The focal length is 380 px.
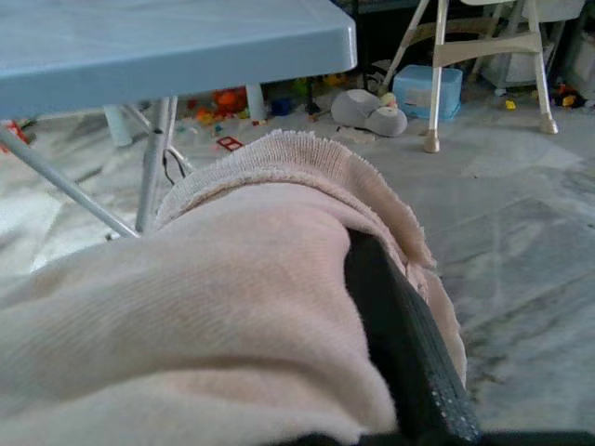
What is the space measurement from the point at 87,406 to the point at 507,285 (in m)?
1.10

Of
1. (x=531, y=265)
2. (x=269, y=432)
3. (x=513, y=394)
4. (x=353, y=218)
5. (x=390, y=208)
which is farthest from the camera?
(x=531, y=265)

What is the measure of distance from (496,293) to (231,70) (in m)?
0.89

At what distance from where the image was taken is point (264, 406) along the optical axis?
6.0cm

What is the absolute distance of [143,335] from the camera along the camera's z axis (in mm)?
65

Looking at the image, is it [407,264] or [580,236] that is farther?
[580,236]

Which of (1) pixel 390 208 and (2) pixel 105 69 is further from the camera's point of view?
(2) pixel 105 69

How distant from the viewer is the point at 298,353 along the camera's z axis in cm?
6.4

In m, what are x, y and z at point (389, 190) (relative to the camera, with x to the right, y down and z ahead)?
(0.026, -0.008, 0.106)

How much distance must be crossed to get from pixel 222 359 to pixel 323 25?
0.42 m

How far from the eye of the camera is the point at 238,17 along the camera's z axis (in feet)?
1.57

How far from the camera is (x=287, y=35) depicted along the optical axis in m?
0.39

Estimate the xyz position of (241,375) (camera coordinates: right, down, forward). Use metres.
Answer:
(-0.010, 0.026, 0.063)

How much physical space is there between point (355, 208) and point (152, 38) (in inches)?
17.37

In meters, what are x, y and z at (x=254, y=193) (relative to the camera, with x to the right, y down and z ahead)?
(-0.009, -0.005, 0.079)

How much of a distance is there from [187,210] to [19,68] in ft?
1.41

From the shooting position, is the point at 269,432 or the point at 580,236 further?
the point at 580,236

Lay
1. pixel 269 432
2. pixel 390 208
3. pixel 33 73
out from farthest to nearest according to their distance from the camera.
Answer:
pixel 33 73, pixel 390 208, pixel 269 432

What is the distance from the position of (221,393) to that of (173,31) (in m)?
0.49

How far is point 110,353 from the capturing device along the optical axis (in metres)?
0.06

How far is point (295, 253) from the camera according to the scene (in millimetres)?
69

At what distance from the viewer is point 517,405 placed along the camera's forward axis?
77.5cm

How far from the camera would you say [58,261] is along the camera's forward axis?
83 millimetres
